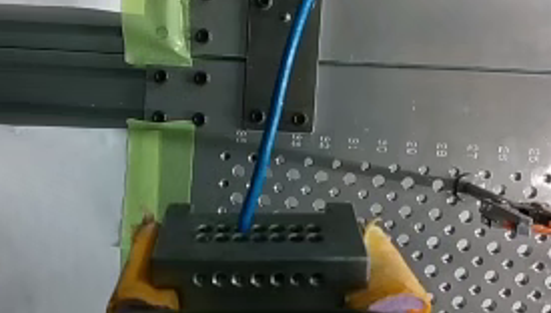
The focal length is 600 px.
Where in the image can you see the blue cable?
(287, 79)

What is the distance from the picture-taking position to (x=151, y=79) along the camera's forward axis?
17.22 inches

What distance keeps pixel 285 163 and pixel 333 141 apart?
3.7 cm

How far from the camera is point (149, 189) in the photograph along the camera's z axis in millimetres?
440

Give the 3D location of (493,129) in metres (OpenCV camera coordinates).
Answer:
(0.148, -0.018, 0.419)

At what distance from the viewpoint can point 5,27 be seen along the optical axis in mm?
448

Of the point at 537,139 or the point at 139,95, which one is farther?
the point at 139,95

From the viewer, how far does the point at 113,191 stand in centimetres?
44.3

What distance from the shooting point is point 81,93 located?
1.470 ft

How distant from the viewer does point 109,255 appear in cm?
44.6

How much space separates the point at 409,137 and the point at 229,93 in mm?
131

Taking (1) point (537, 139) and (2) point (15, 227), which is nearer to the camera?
(1) point (537, 139)

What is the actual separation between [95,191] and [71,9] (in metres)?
0.134

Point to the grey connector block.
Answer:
[259, 243]

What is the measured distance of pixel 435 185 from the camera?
0.427 metres

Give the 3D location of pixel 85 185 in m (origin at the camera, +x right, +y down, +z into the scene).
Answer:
(-0.142, 0.022, 0.445)

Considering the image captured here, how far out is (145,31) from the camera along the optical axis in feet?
1.412

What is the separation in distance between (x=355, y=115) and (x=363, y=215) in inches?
2.81
